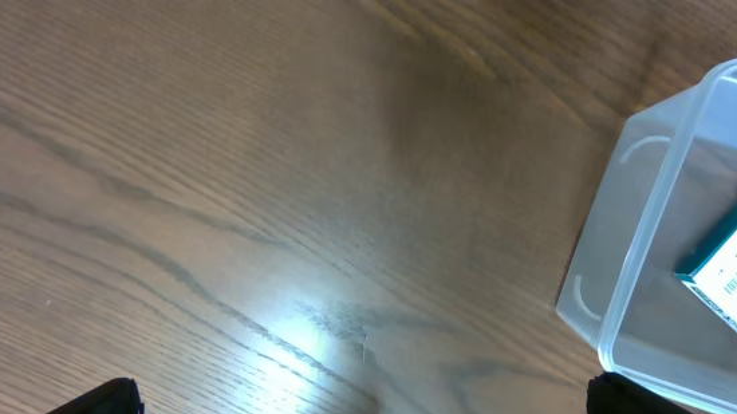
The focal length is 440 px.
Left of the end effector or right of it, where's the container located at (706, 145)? Confirmed: right.
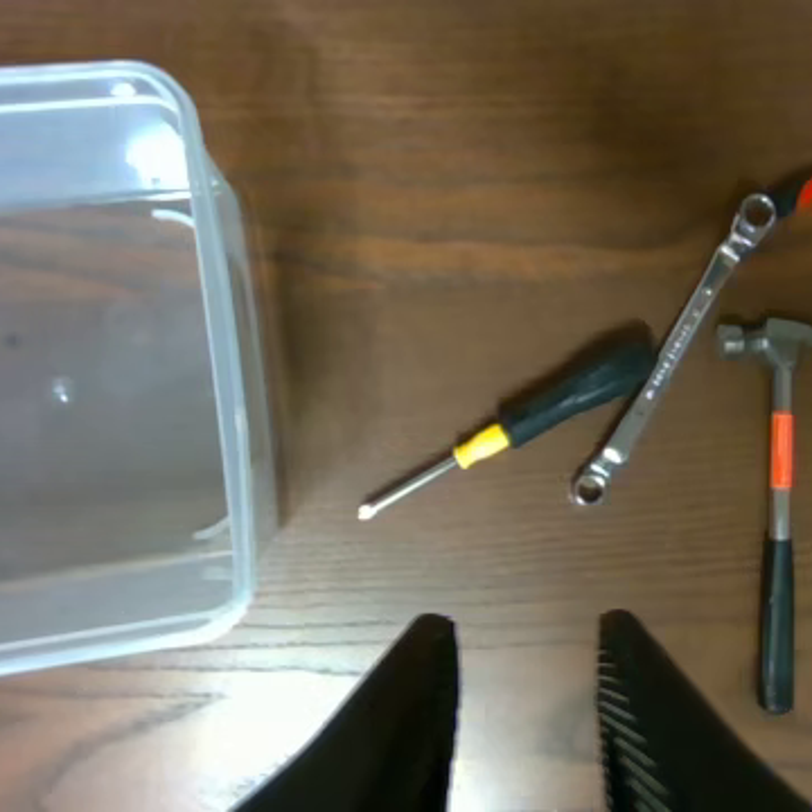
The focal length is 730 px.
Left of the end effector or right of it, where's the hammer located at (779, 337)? Confirmed: right.
